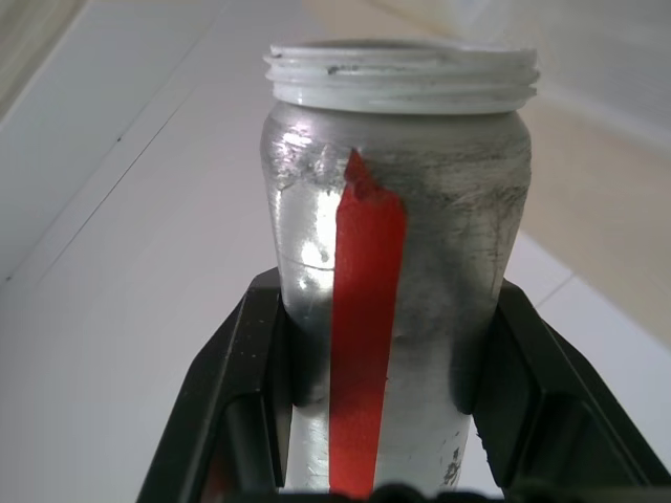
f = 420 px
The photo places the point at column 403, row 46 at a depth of 5.5 cm.
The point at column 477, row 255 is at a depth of 6.2 cm.
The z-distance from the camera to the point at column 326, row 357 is 7.3 cm.
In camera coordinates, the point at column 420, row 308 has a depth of 6.4 cm.
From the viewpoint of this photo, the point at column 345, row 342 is 6.6 cm away.
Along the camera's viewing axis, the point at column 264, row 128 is 6.7 cm out.
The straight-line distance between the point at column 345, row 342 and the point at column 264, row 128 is 3.7 cm.
